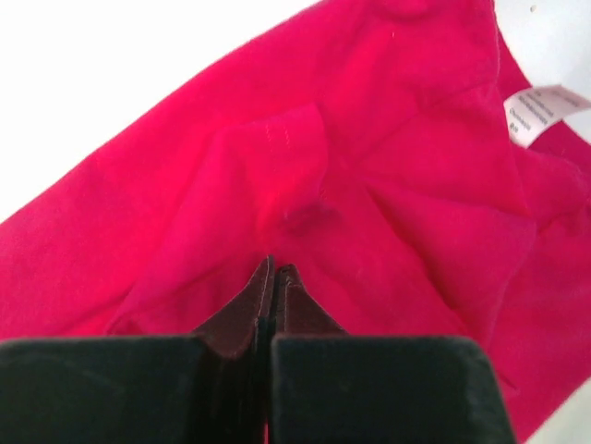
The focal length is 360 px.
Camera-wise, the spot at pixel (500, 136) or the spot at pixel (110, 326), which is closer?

the spot at pixel (110, 326)

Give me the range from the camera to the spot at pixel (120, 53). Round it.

0.16 m

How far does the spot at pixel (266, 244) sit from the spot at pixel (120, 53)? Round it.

0.11 m

